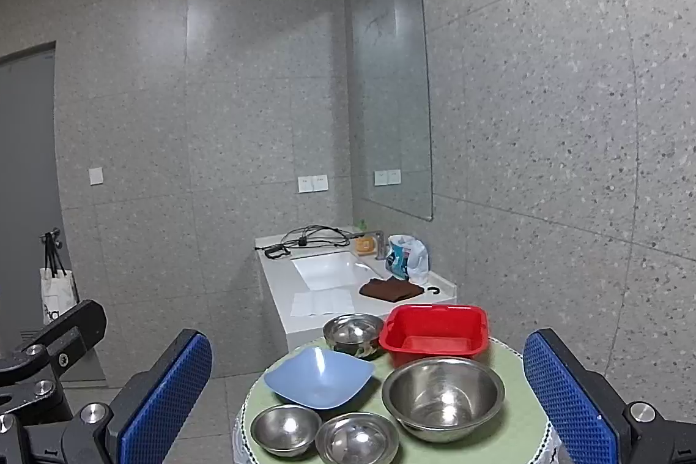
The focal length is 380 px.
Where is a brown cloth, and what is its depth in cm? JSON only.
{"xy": [391, 291], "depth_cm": 134.6}
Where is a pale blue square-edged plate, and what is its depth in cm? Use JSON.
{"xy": [320, 379], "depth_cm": 70.1}
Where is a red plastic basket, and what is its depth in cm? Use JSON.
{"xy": [415, 329], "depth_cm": 89.1}
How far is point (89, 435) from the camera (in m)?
0.054
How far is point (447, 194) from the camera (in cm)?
126.1
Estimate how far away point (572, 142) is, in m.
0.724
